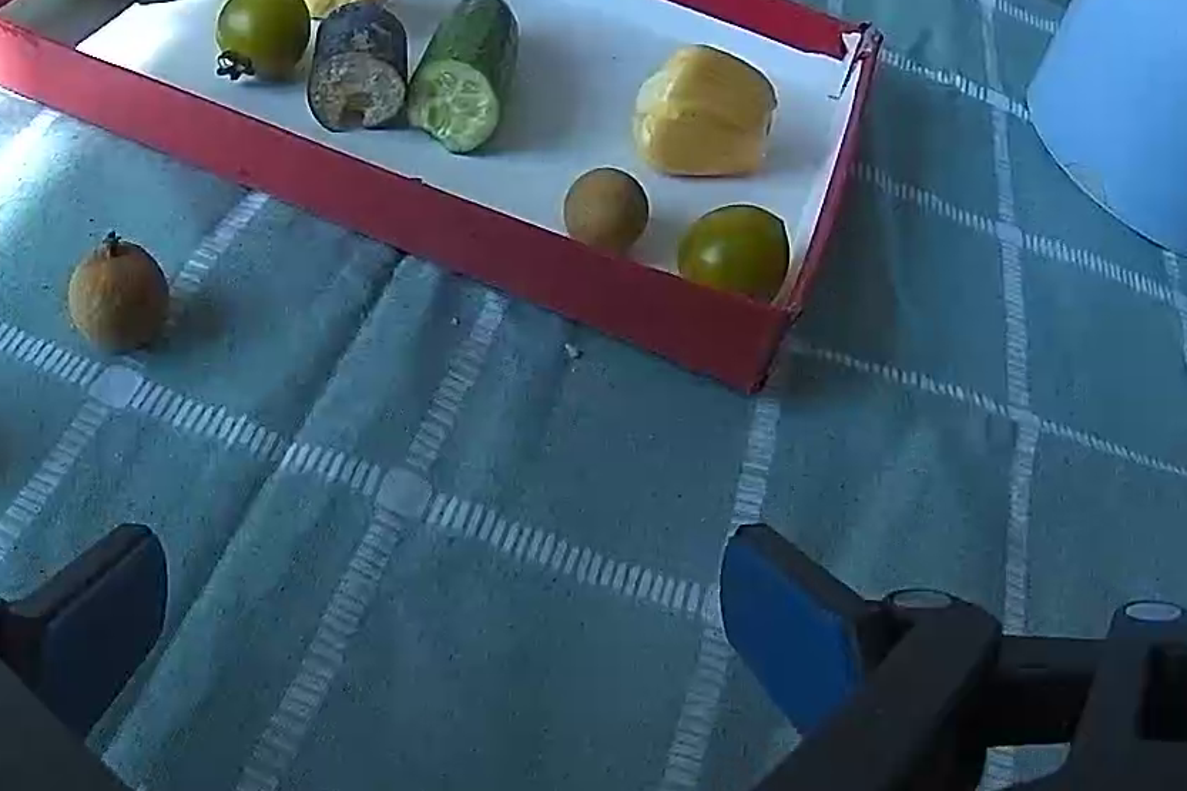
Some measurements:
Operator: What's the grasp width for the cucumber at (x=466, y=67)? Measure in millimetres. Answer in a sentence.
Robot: To grasp the cucumber at (x=466, y=67), the gripper must open about 32 millimetres.
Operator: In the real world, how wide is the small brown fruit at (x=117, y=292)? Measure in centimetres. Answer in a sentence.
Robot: The span of the small brown fruit at (x=117, y=292) from edge to edge is 3.0 centimetres.
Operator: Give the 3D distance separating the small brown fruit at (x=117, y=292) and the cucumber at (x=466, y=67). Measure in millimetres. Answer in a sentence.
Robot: The small brown fruit at (x=117, y=292) and the cucumber at (x=466, y=67) sit about 143 millimetres from each other.
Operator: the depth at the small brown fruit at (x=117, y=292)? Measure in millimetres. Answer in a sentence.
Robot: The distance from the camera to the small brown fruit at (x=117, y=292) is 290 millimetres.
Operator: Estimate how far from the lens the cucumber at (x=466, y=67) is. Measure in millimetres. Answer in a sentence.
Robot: In camera coordinates, the cucumber at (x=466, y=67) has a depth of 360 millimetres.
